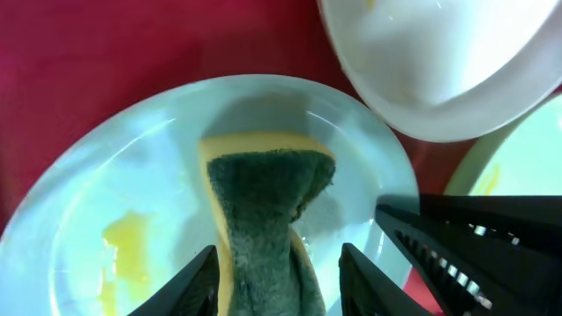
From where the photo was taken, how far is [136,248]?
124 millimetres

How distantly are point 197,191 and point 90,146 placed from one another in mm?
43

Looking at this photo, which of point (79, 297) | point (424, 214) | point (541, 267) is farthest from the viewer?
point (424, 214)

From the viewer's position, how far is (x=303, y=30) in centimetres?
12.7

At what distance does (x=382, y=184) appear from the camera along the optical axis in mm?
157

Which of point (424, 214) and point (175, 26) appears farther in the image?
point (424, 214)

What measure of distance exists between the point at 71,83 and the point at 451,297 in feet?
0.62

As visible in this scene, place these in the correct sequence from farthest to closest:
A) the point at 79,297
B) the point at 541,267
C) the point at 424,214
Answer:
the point at 424,214
the point at 79,297
the point at 541,267

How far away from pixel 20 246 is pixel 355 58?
159 mm

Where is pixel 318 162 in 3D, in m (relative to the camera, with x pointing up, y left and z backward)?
(-0.002, -0.014, -0.107)

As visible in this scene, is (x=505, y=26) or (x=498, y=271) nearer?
(x=498, y=271)

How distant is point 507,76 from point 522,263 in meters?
0.12

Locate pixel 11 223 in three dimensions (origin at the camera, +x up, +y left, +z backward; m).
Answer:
(-0.023, 0.096, -0.101)

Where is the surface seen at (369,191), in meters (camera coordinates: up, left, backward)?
(-0.019, -0.049, -0.160)

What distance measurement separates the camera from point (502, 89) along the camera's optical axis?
16.4 centimetres

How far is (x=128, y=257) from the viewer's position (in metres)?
0.12

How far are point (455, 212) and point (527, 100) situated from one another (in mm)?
83

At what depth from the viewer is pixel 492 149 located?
0.17m

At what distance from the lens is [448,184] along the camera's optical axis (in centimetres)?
18.7

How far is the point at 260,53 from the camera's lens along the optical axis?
4.86 inches

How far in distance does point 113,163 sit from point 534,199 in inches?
6.84

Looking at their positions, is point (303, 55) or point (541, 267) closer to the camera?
point (541, 267)

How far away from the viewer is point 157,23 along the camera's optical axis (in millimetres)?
106
